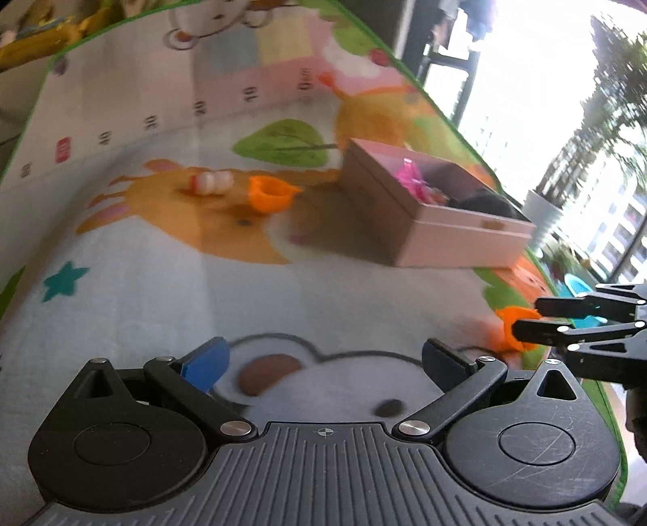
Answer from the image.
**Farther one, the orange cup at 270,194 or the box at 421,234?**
the orange cup

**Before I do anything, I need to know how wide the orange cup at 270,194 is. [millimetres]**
47mm

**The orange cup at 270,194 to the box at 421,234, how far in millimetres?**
164mm

